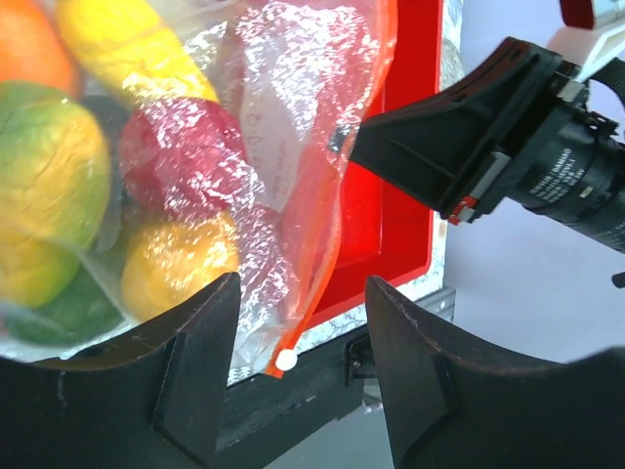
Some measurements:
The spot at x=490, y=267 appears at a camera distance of 30.4 inches.
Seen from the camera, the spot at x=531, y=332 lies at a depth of 29.0 inches.
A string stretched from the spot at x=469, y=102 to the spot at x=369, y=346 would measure 17.3 inches.
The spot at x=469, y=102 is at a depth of 8.1 inches.
